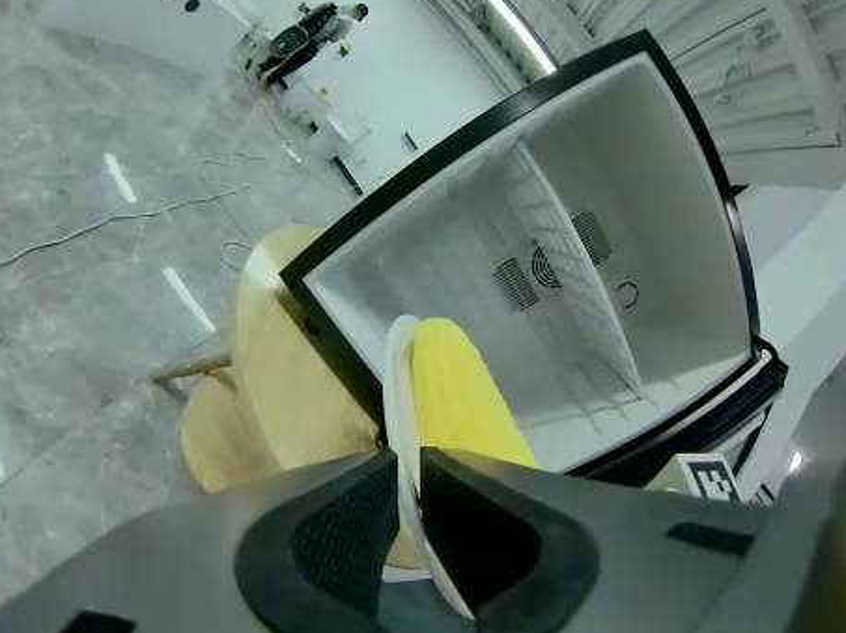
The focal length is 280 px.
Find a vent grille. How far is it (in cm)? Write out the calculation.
Location: (508, 277)
Endpoints: (501, 263), (527, 307)
Apparent size = √((527 - 501)² + (307 - 263)²) = 51 px
True size ≈ 8.7 cm
Distance from the camera = focal length × true size / apparent size = 280 × 8.7 / 51 = 47.8 cm
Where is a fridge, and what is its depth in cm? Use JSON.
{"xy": [572, 226], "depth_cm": 25.4}
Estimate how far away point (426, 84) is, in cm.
299.7
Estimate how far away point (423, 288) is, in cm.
47.7
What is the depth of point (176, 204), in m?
1.005
